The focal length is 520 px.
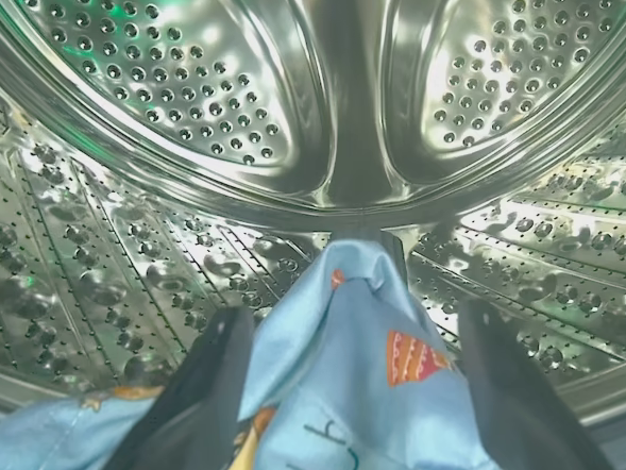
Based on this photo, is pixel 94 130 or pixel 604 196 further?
pixel 94 130

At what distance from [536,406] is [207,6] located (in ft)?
1.15

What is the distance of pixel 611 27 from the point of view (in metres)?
0.35

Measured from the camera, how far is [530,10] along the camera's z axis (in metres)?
0.35

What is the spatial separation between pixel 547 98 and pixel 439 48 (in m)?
0.10

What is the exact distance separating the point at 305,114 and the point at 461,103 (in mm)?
120

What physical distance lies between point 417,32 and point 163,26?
7.00 inches

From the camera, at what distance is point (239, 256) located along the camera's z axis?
41.5 centimetres

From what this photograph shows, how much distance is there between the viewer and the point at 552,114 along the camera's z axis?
0.39 metres

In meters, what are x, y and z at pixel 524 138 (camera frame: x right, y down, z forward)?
(0.167, -0.076, 0.398)

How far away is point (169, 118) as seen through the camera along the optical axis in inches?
16.72

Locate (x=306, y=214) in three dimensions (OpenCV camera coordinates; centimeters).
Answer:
(-0.5, -1.8, 46.0)

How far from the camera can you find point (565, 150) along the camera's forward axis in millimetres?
384

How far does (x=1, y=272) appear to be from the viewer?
308 mm

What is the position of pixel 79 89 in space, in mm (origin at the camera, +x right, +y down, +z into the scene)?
(-174, -109, 406)

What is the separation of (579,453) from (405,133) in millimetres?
354

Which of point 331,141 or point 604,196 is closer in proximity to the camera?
point 604,196

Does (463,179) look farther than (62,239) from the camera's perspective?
Yes

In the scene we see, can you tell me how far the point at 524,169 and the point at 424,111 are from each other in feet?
0.31

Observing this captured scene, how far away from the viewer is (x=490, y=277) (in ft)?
1.22

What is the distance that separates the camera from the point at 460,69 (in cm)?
37.3
